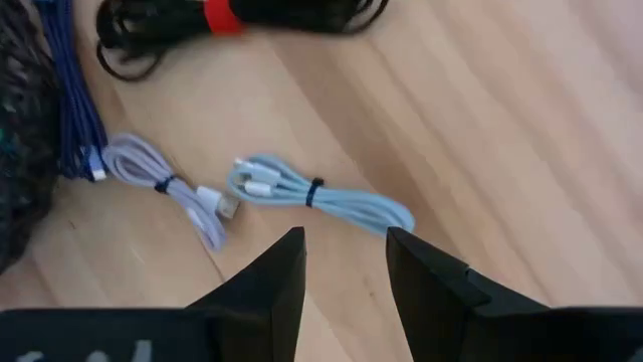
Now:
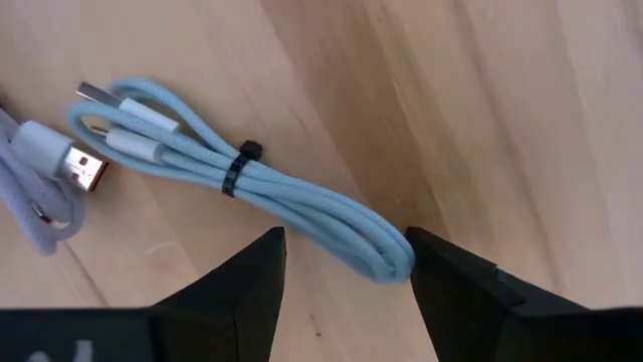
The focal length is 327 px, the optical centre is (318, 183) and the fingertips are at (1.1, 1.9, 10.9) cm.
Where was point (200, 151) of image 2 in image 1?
[293, 184]
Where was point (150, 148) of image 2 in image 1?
[268, 186]
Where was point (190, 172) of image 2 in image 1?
[287, 198]
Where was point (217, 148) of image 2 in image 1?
[301, 182]
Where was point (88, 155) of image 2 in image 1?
[230, 200]
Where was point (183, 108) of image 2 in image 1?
[282, 164]
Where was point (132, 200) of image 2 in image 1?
[250, 224]
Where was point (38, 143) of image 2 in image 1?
[207, 195]
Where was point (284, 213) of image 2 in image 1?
[341, 209]
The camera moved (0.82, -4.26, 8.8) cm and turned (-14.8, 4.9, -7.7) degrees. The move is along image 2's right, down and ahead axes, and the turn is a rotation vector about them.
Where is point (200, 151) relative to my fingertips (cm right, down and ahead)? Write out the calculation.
Same point in image 1: (293, 184)
Lens distortion: small
Corrected for the turn = (293, 184) rotated by (14.8, -4.9, 7.7) degrees = (269, 92)
Shift in x = 269 − 200 = 69 px
Pixels from centre = 269 − 318 = -49 px
Depth = (focal length × move right − pixels from centre × move ahead) / shift = (327 × 0.82 − (-49) × 8.8) / 69 = (268.14 − (-431.2)) / 69 = 699.34 / 69 = 10.1 cm
Right of the camera = (x − centre x) × depth / focal length = (200 − 318) × 10.1 / 327 = -3.6 cm
Down from the camera = (y − centre y) × depth / focal length = (151 − 183) × 10.1 / 327 = -1.0 cm
Offset = (right, down, depth) − fingertips = (-3.6, -1.0, 10.1) − (1.1, 1.9, 10.9) = (-4.7, -2.9, -0.8) cm
If I closed now, would that point be between the fingertips? no
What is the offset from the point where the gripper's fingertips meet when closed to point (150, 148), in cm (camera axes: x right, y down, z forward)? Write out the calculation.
Same point in image 1: (268, 186)
Lens distortion: small
Corrected for the turn = (268, 186) rotated by (14.8, -4.9, 7.7) degrees = (243, 90)
Shift in x = 243 − 150 = 93 px
Pixels from centre = 243 − 318 = -75 px
Depth = (focal length × move right − pixels from centre × move ahead) / shift = (327 × 0.82 − (-75) × 8.8) / 93 = (268.14 − (-660)) / 93 = 928.14 / 93 = 10.0 cm
Right of the camera = (x − centre x) × depth / focal length = (150 − 318) × 10.0 / 327 = -5.1 cm
Down from the camera = (y − centre y) × depth / focal length = (148 − 183) × 10.0 / 327 = -1.1 cm
Offset = (right, down, depth) − fingertips = (-5.1, -1.1, 10.0) − (1.1, 1.9, 10.9) = (-6.2, -3.0, -0.9) cm
If I closed now, would that point be between the fingertips? no
